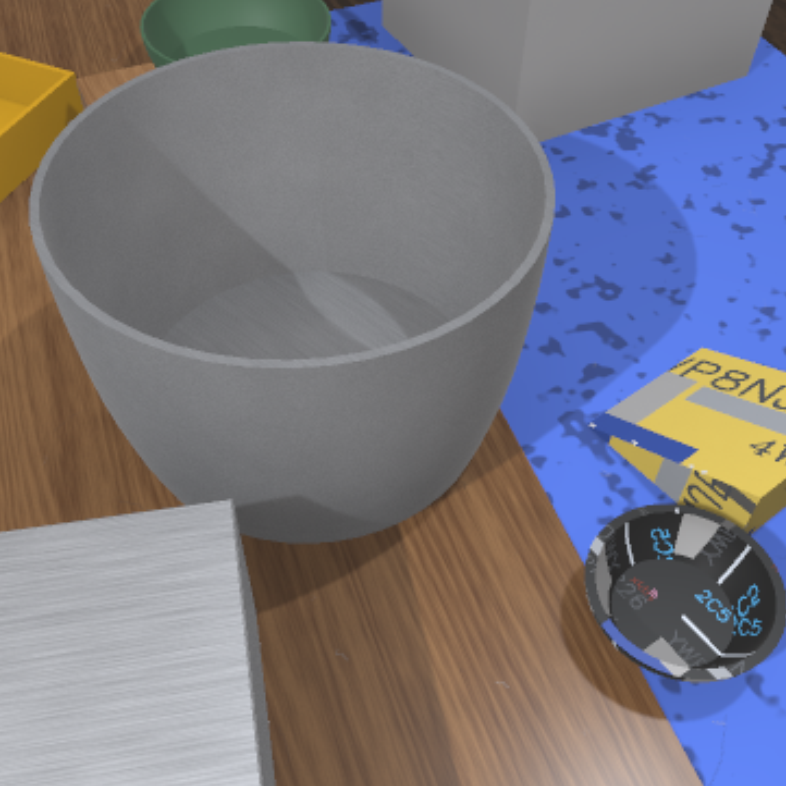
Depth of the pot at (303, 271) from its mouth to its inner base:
3.0in
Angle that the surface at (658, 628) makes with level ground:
0°
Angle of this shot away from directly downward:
41°
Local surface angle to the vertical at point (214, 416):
2°
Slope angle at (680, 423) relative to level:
24°
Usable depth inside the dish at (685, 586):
0.5in
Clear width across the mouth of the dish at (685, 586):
1.8in
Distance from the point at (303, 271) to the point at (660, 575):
6.1in
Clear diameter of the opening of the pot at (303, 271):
4.8in
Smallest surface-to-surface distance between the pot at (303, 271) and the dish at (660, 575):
1.6in
